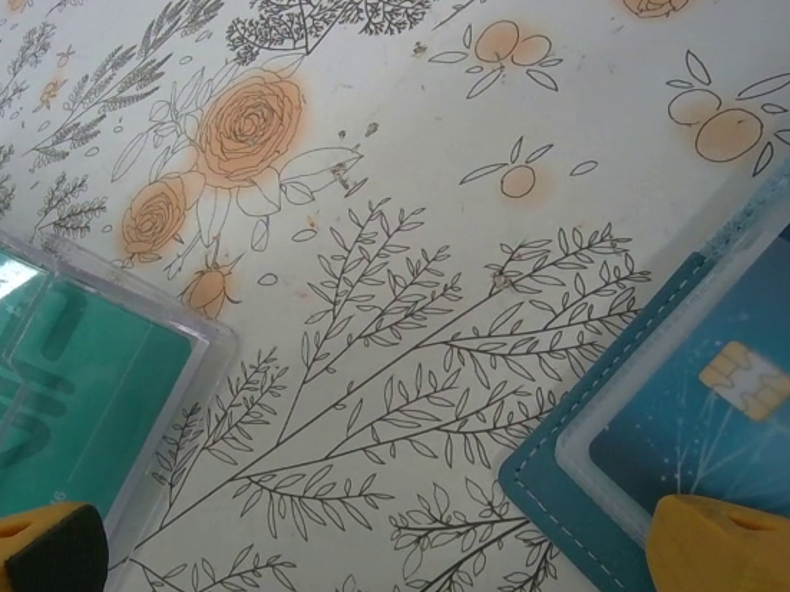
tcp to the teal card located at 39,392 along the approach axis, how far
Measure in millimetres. ~43 mm
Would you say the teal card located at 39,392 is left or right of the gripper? left
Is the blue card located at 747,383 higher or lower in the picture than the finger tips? higher
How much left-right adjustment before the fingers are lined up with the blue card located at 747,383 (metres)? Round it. 0.07 m to the right
